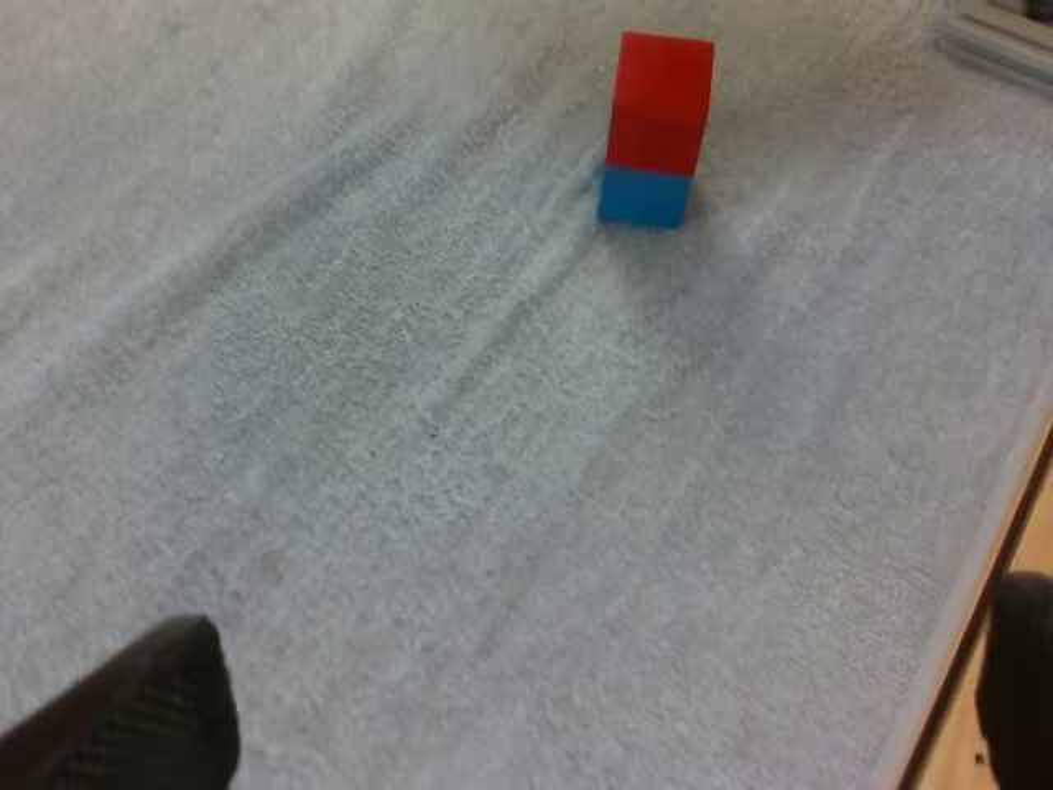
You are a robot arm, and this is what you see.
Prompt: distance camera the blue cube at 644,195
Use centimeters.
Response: approx. 44.7 centimeters

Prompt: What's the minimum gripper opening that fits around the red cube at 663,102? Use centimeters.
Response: approx. 3.8 centimeters

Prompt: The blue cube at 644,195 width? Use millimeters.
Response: approx. 38 millimeters

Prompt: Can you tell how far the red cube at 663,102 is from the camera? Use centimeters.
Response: approx. 40.7 centimeters

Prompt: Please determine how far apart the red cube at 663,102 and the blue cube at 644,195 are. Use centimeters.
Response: approx. 4.9 centimeters

